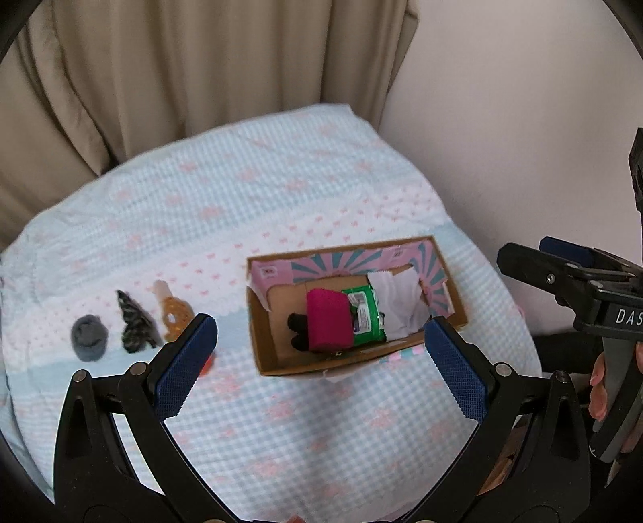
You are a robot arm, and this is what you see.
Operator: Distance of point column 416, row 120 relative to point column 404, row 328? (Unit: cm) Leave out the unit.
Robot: 68
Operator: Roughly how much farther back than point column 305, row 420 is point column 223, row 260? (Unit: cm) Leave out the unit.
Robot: 13
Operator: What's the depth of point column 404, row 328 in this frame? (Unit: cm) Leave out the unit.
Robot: 39
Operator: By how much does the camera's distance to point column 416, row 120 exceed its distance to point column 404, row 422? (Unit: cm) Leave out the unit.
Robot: 40
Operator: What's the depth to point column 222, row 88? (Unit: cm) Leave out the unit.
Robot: 61
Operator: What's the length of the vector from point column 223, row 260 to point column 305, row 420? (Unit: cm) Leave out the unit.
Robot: 33
